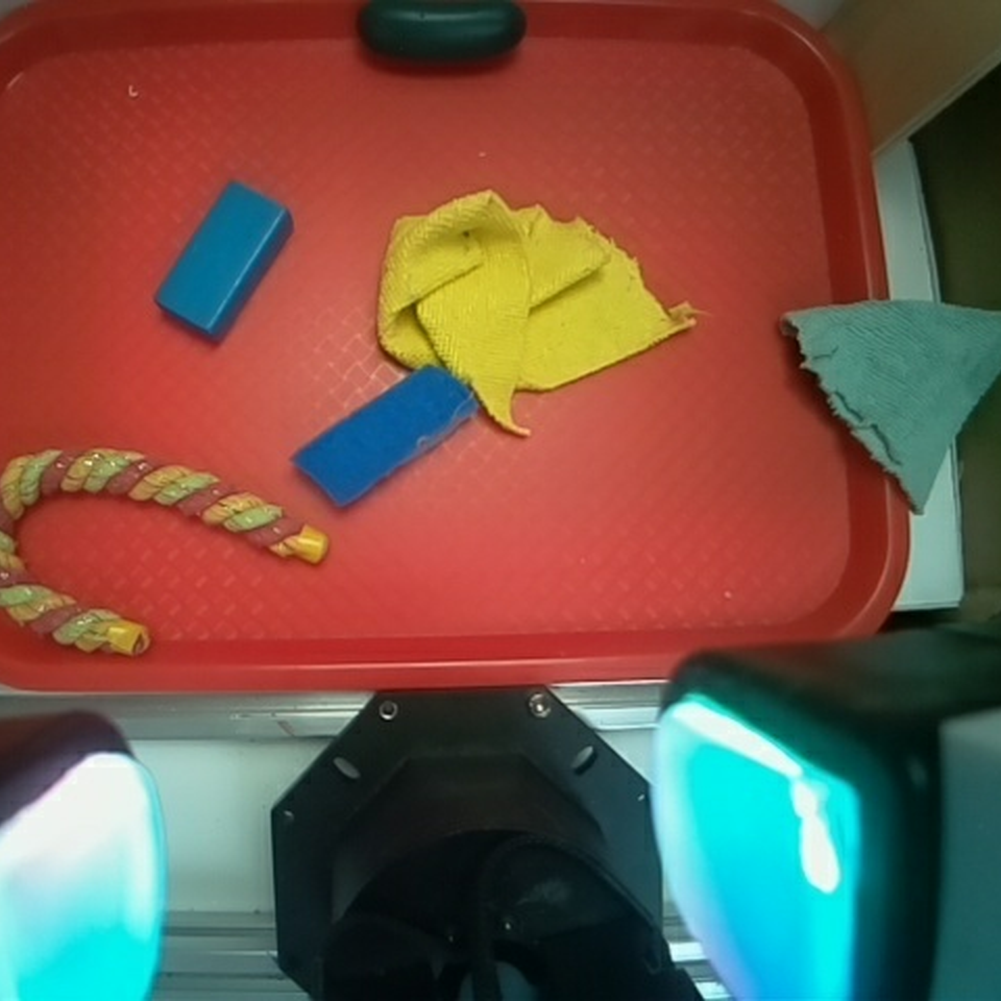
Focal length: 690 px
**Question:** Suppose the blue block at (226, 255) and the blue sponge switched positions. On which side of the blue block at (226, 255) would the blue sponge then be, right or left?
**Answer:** left

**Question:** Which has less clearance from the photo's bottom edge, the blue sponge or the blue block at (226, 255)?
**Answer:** the blue sponge

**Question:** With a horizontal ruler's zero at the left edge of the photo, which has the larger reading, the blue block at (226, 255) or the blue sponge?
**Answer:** the blue sponge

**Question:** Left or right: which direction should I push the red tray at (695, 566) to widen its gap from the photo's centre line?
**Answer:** right

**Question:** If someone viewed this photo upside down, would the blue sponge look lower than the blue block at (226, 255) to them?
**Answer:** no

